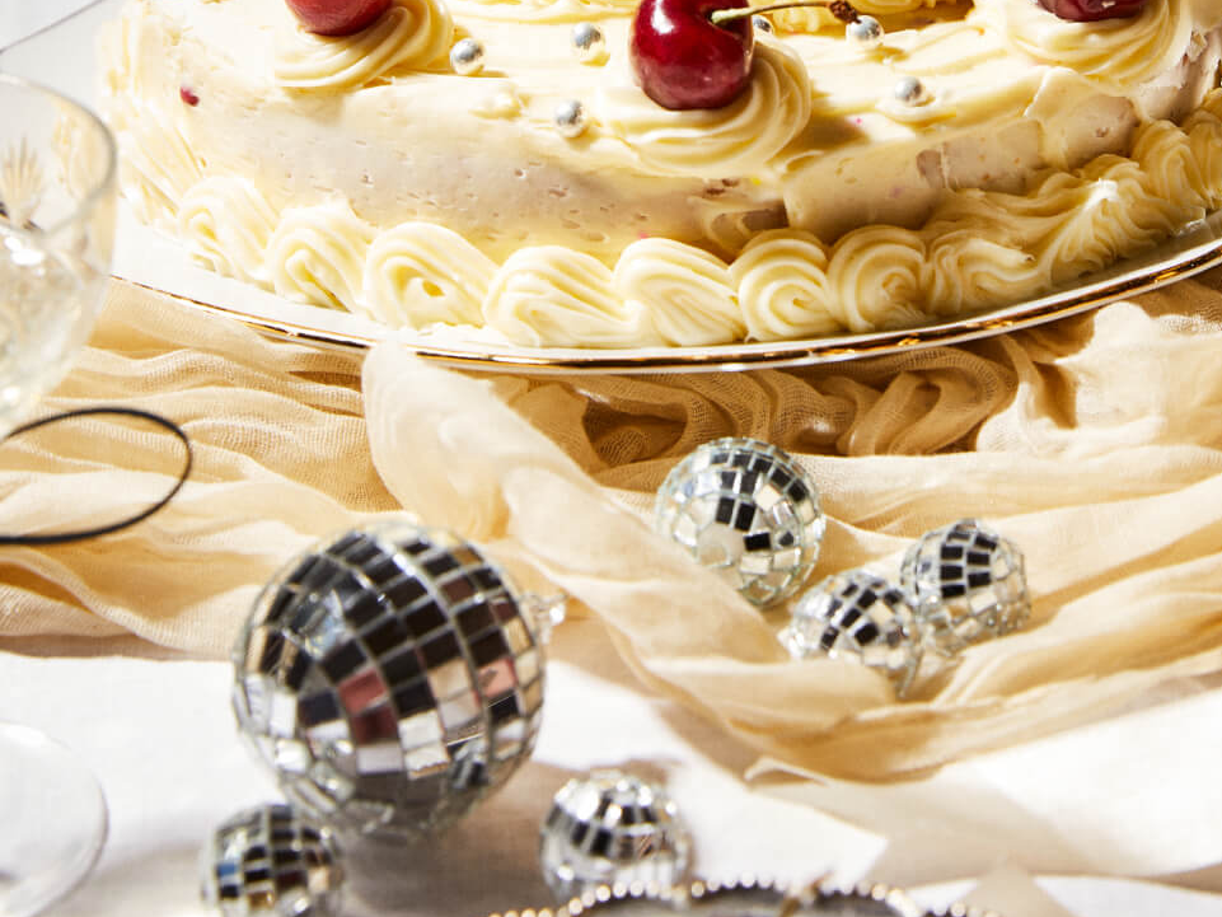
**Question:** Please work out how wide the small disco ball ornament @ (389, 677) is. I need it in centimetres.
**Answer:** 5.0 centimetres

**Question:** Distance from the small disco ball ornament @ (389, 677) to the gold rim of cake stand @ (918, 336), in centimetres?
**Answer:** 14.0 centimetres

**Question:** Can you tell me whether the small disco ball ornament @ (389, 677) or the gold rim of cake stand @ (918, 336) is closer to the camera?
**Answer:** the small disco ball ornament

